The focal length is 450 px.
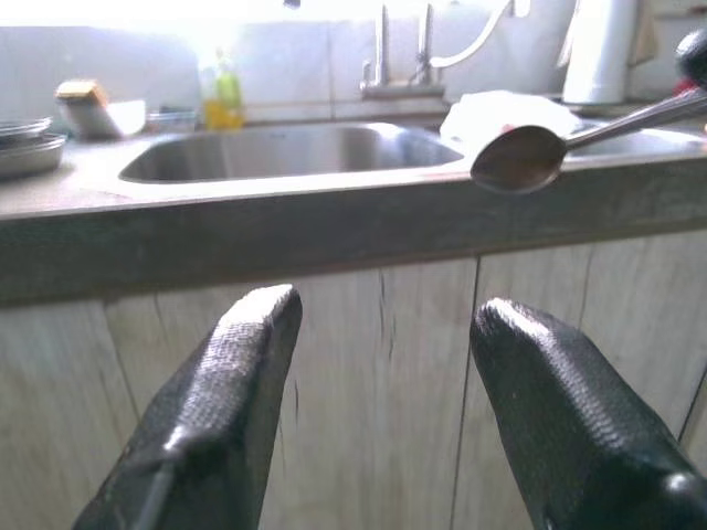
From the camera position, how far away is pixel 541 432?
0.234ft

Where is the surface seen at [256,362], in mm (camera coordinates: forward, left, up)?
(68, 15, -15)

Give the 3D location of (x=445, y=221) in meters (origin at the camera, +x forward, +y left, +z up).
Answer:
(0.439, -0.089, 0.043)

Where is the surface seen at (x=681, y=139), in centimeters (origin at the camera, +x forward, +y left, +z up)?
(53.0, -39.0, 15.1)

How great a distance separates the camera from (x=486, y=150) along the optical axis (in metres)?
0.280

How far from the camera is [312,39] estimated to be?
0.862 metres

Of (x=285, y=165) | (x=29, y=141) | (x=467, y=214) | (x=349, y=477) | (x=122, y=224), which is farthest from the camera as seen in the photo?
(x=285, y=165)

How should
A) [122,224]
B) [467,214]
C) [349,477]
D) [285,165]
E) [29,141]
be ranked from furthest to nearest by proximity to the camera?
[285,165] > [349,477] > [29,141] > [467,214] > [122,224]

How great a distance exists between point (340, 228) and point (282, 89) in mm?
578

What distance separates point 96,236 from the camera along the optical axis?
1.272 feet

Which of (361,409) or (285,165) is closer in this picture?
(361,409)

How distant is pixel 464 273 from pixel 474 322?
1.283ft

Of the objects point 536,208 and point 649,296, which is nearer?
point 536,208

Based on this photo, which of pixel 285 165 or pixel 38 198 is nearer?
pixel 38 198

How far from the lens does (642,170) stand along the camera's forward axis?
455 mm

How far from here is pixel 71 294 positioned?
0.413m

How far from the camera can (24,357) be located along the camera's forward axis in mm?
445

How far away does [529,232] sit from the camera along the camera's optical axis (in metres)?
0.466

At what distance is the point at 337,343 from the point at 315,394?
76 mm

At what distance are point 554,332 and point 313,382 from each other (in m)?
0.468

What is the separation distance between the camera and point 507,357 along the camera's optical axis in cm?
8.6

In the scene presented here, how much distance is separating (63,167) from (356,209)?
1.340ft

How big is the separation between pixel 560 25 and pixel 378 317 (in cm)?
84.0
